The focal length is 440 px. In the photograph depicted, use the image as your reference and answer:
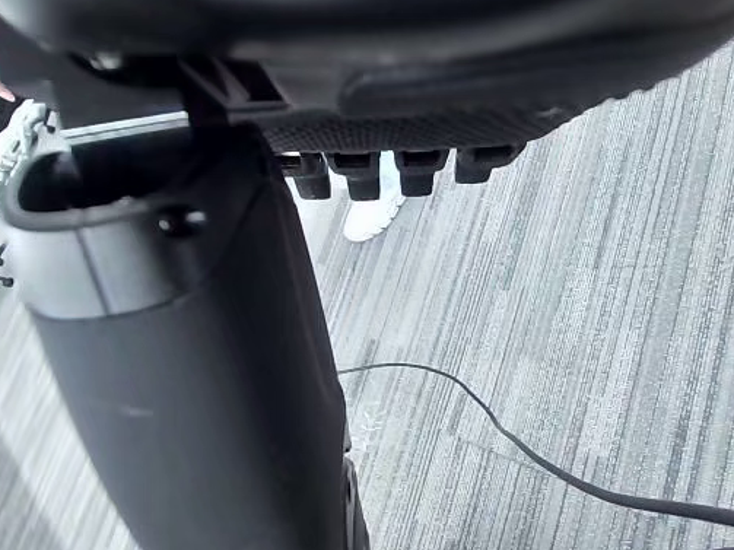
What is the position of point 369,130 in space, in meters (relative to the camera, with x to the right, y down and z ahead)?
(0.000, -0.021, 0.065)

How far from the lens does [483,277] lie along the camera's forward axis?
768mm

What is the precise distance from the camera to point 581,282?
0.66 metres

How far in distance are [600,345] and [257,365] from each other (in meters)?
0.66

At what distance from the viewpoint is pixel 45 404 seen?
1738 mm

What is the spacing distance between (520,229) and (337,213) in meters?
0.47

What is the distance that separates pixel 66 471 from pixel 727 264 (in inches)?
71.50

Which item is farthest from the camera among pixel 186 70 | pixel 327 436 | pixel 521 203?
pixel 521 203

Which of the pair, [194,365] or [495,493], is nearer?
[194,365]

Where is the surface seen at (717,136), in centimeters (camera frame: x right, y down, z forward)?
(49.9, -19.8, 62.0)

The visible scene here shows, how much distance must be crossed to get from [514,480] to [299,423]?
2.172 ft

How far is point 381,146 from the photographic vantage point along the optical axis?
0.07 m

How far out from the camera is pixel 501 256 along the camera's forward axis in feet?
2.50

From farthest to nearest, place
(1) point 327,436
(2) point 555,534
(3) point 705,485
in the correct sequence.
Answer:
(2) point 555,534 → (3) point 705,485 → (1) point 327,436

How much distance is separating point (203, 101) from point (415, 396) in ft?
2.52

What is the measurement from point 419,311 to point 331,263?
0.29 m

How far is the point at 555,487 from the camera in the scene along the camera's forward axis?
0.59 m

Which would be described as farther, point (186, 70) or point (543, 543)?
point (543, 543)

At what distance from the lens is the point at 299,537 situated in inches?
2.65

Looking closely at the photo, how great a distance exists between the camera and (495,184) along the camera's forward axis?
821mm

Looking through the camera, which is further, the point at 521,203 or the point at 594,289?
the point at 521,203

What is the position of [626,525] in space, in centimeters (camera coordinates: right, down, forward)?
(31.4, 30.3, 53.0)

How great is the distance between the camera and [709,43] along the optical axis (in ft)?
0.15
